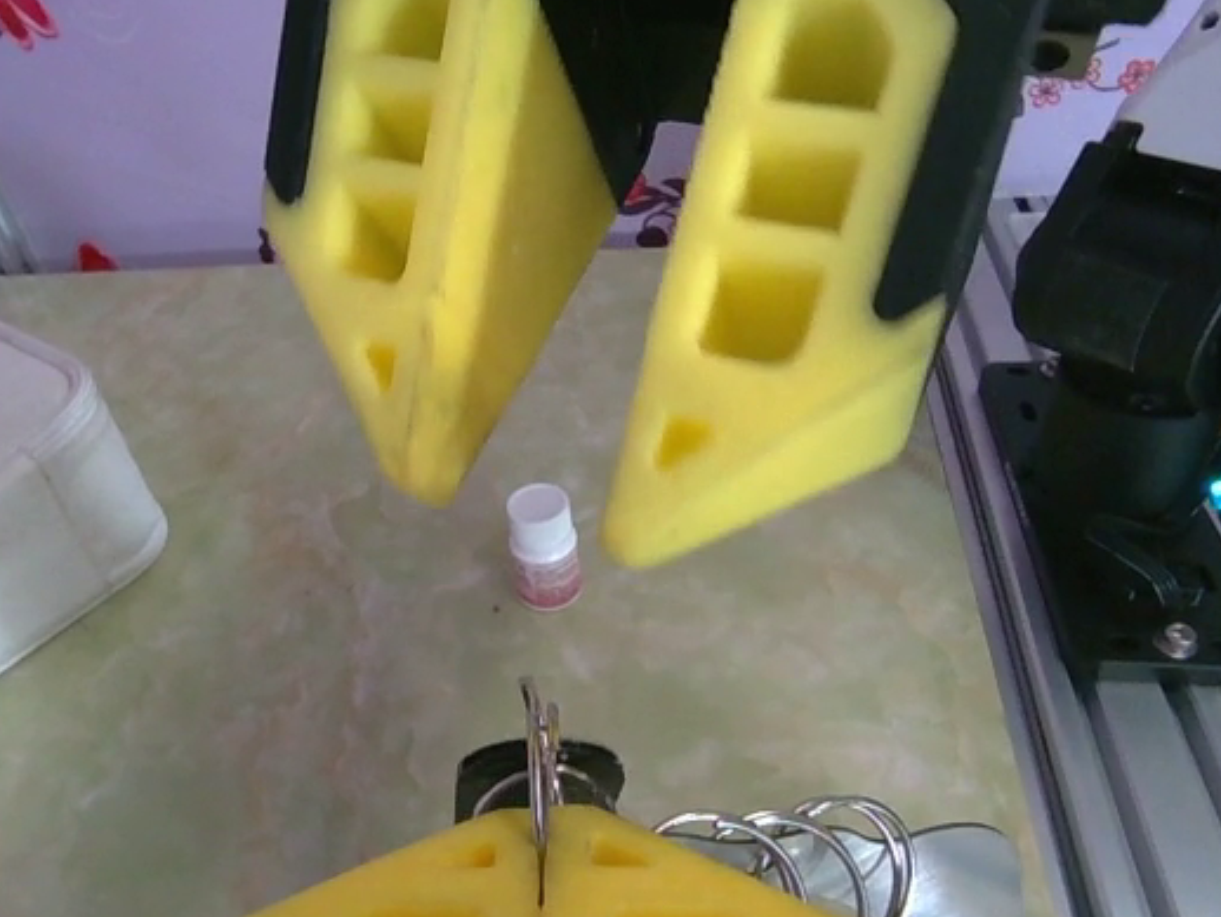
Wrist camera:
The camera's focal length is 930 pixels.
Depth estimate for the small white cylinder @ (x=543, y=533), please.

37.1 centimeters

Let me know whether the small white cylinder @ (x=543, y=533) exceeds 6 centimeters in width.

no

